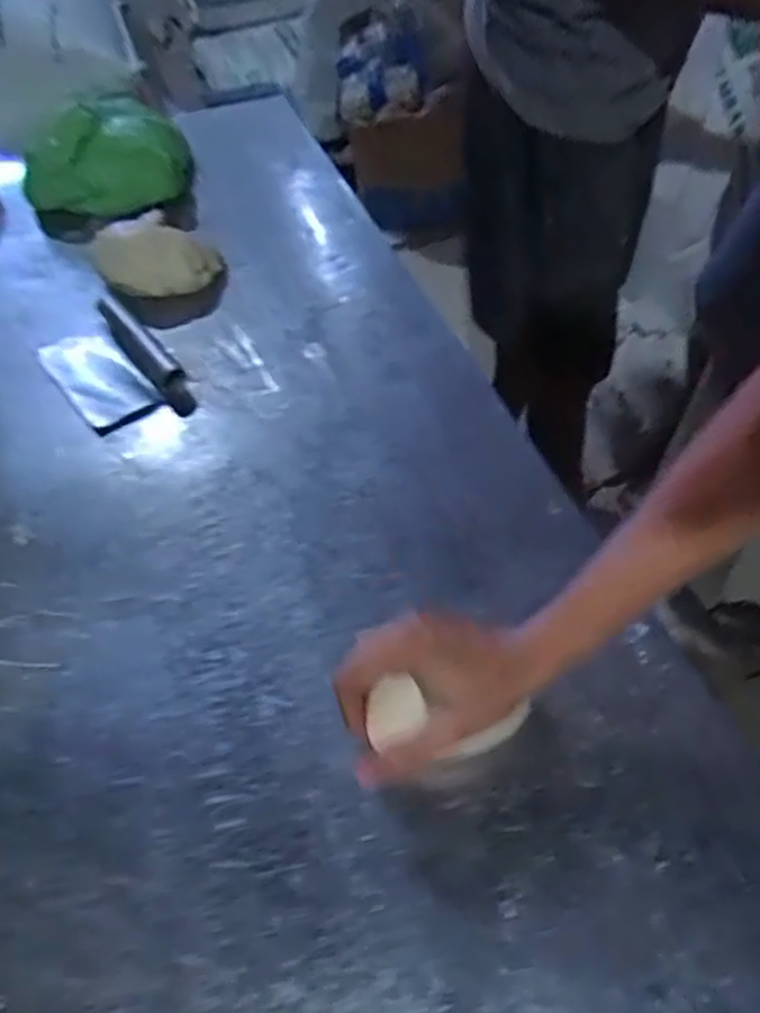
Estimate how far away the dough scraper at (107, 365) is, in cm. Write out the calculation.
Opposite edges: (97, 299), (192, 413)
Real size ≈ 13.5 cm
Apparent size = √((192 - 97)² + (413 - 299)²) = 148 px
Focal length ≈ 770 px
Distance from the camera = focal length × real size / apparent size = 770 × 13.5 / 148 = 70.2 cm
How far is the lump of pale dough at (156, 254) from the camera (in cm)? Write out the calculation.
Opposite edges: (88, 254), (220, 254)
Real size ≈ 13.4 cm
Apparent size = 220 - 88 = 132 px
Distance from the camera = focal length × real size / apparent size = 770 × 13.4 / 132 = 78.2 cm
